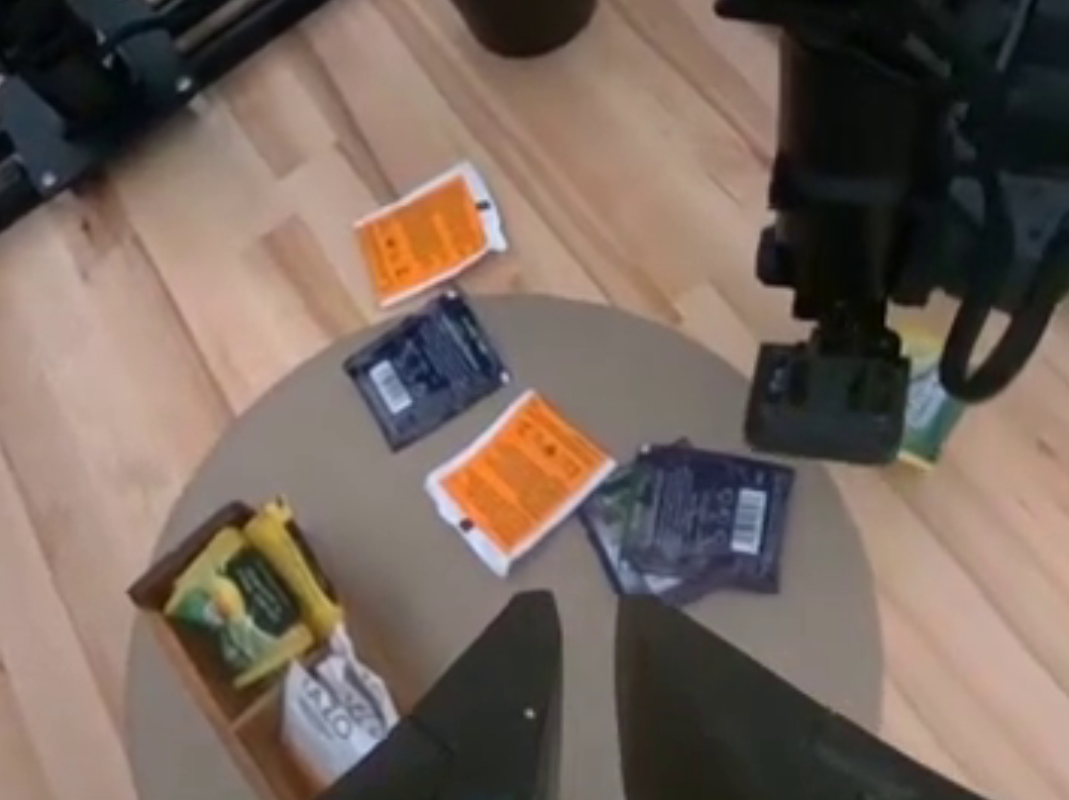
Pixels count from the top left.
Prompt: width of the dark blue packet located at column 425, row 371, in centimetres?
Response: Roughly 7.3 centimeters.

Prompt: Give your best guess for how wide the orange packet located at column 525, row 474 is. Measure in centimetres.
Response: Roughly 8.0 centimeters.

